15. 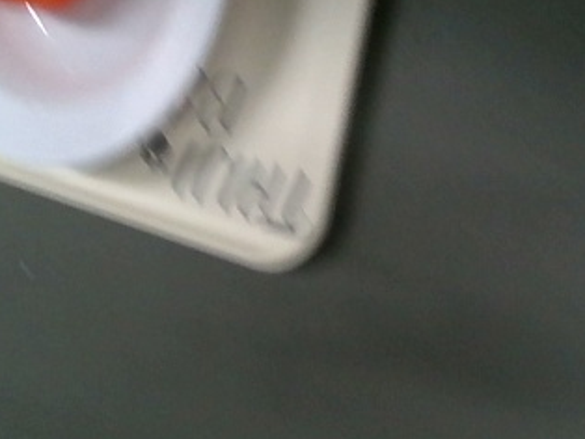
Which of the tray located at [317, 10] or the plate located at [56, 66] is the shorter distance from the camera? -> tray
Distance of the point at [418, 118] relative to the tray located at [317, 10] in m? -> 0.071
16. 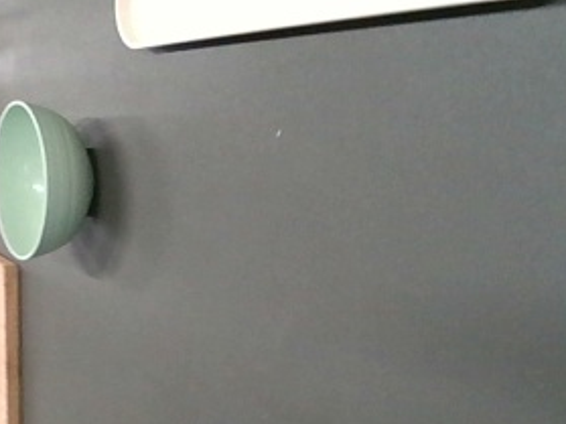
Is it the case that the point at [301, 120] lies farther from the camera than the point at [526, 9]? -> Yes.
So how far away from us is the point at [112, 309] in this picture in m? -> 0.632
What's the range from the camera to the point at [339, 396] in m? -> 0.419
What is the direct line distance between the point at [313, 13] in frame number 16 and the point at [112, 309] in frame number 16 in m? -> 0.315
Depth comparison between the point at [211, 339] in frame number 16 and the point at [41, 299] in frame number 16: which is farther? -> point at [41, 299] in frame number 16
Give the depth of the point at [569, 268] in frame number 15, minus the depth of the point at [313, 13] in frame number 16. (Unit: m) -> -0.132
